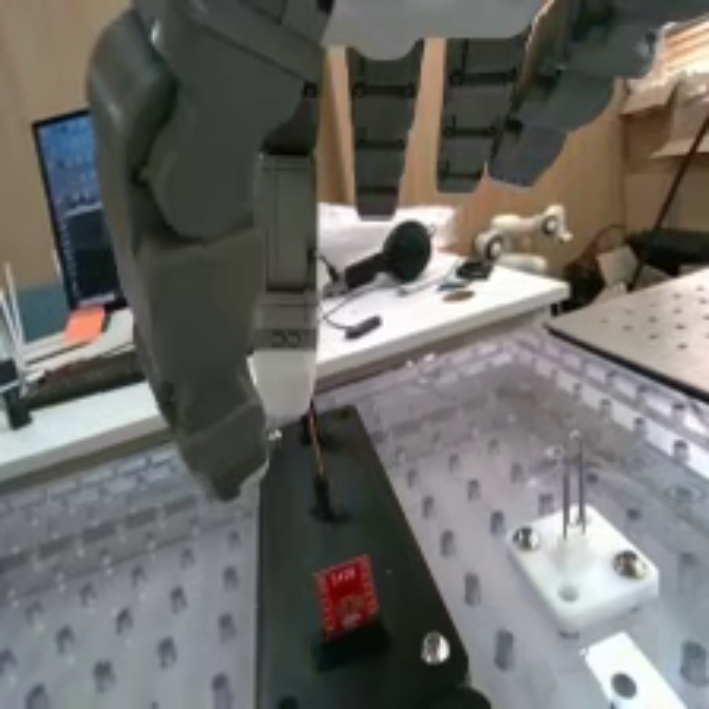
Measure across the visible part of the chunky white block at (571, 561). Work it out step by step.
Physical size ~ 3.9 cm
Edges: (535, 590), (613, 530)
Size in pixels = sqrt((613 - 535)**2 + (590 - 530)**2) = 98 px
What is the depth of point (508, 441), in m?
0.25
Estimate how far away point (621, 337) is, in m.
0.34
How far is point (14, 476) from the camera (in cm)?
59.0
